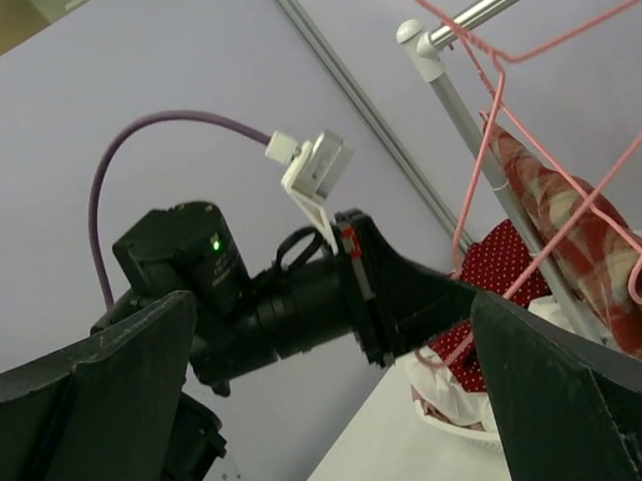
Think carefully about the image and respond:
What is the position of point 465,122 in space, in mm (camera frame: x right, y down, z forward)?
(156, -127, 521)

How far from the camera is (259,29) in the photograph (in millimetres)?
1018

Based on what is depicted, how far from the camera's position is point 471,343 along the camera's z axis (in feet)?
2.24

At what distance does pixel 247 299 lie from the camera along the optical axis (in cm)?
30.1

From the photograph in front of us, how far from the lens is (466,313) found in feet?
1.13

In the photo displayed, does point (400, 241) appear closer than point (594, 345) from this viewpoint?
No

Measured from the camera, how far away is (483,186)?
3.499ft

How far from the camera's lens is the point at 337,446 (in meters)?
0.98

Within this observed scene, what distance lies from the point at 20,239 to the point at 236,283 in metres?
0.68

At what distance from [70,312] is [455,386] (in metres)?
0.65

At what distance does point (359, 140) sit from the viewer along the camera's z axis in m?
1.12

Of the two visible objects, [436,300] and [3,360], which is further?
[3,360]

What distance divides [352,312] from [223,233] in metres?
0.09

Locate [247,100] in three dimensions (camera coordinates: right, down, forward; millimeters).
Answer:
(-149, -285, 997)

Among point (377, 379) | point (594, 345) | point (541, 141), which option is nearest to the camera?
point (594, 345)

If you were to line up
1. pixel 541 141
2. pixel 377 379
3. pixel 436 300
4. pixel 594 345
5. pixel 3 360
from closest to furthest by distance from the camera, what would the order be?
pixel 594 345 → pixel 436 300 → pixel 3 360 → pixel 541 141 → pixel 377 379

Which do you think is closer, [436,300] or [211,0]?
[436,300]

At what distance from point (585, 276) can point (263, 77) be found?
0.75 metres

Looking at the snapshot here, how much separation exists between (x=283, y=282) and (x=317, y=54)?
87.2cm

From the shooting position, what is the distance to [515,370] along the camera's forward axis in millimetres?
113

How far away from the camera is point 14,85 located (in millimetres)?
811

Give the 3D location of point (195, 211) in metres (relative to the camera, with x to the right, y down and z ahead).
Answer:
(-0.074, -0.017, 0.290)

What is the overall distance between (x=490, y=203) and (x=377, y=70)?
0.39 m
